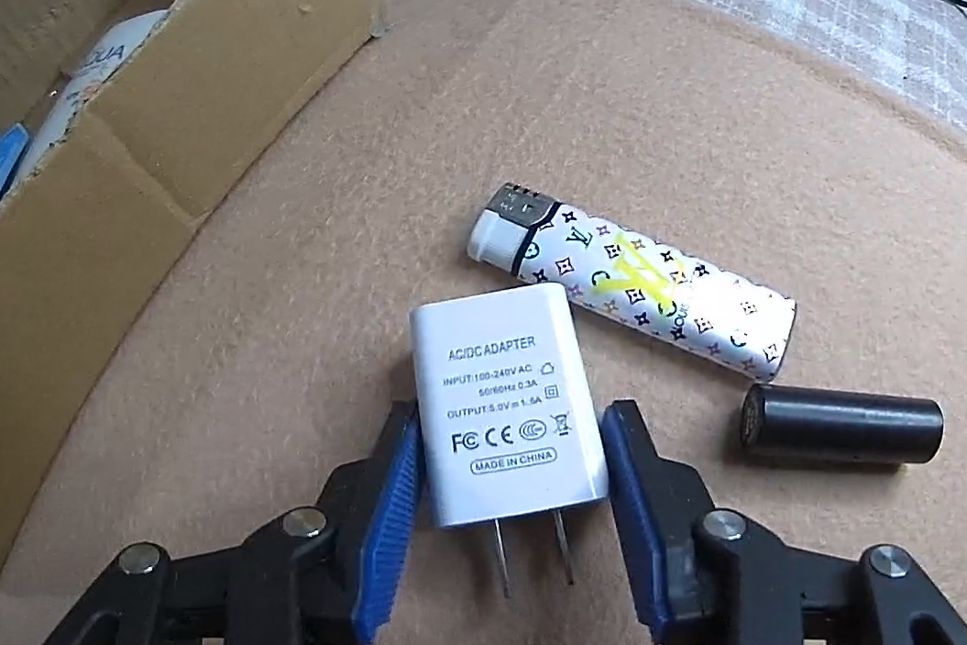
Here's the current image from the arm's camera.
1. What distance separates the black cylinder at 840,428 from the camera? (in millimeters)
Around 109 mm.
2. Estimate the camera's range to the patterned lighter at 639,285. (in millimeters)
Depth: 130 mm.
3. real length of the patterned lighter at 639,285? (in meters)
I make the patterned lighter at 639,285 about 0.082 m.
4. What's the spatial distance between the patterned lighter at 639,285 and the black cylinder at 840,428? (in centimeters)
They're about 5.9 cm apart.
